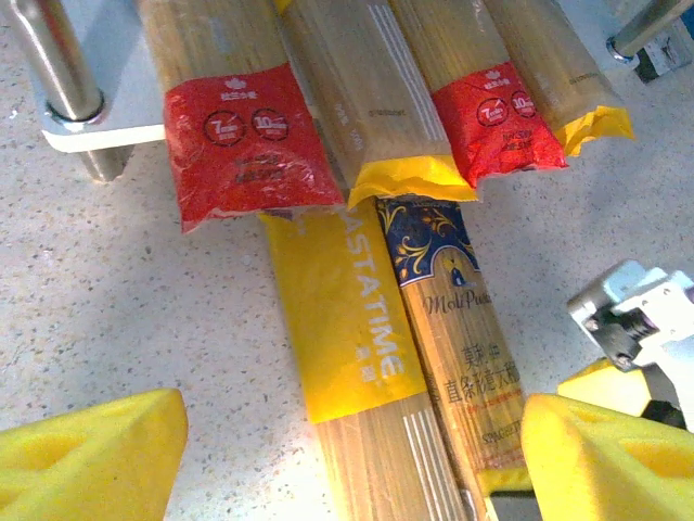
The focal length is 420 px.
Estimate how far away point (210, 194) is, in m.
0.212
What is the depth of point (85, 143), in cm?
23.4
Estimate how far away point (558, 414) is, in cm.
7.7
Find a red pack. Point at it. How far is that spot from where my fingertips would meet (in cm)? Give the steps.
Where the fingertips would meet: at (352, 415), depth ≈ 9.3 cm
Red pack: at (246, 152), depth ≈ 21.6 cm
Ahead = object depth - fingertip depth = 21.6 - 9.3 = 12.3 cm
Right of the fingertips ≈ -5.3 cm
Down from the fingertips ≈ -8.9 cm
Total distance = √(ahead² + right² + down²) = √(12.3² + (-5.3)² + (-8.9)²) = 16.1 cm
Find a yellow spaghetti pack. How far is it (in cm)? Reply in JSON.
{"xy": [386, 138], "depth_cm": 24.6}
